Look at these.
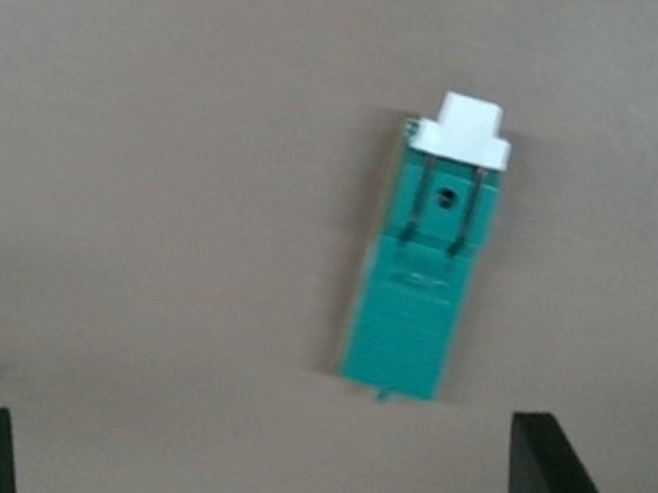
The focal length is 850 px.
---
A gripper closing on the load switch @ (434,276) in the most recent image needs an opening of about 4.4 centimeters.
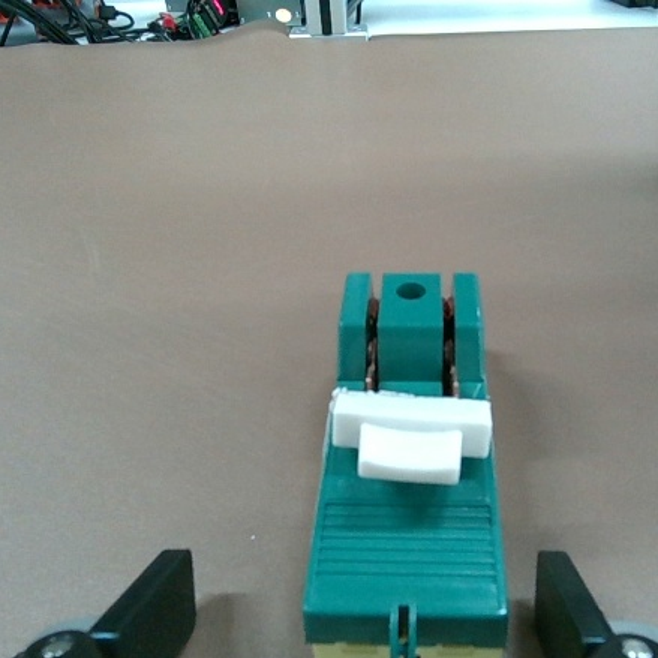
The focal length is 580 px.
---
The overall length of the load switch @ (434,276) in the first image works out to 13.4 centimeters.
